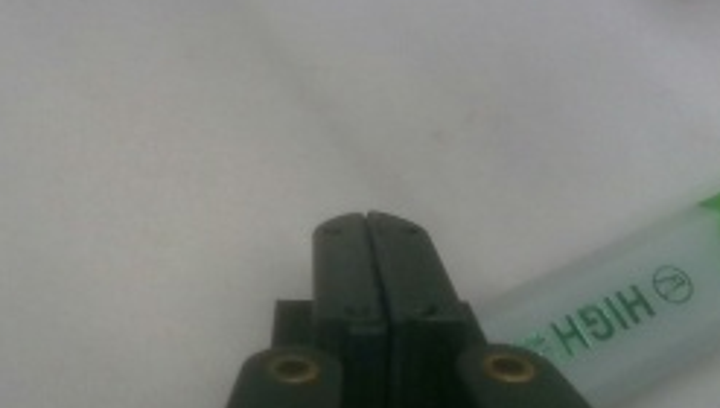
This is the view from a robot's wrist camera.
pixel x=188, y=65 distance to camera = 0.146 m
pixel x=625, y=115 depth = 0.151 m
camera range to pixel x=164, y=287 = 0.121 m
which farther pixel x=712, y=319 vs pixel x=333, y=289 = pixel x=712, y=319
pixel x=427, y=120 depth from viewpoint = 0.145 m
